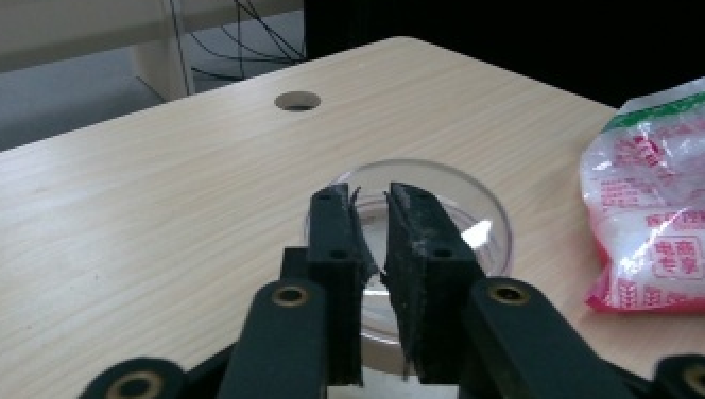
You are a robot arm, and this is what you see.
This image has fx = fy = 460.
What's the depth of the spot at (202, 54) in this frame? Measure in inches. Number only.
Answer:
66.7
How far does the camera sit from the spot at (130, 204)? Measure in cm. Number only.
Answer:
33.8
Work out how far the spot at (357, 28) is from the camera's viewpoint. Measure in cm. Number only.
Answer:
138.6
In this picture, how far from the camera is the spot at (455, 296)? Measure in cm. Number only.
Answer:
8.2
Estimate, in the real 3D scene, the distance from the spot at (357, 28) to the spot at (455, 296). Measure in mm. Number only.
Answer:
1410
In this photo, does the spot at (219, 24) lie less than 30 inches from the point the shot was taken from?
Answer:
no
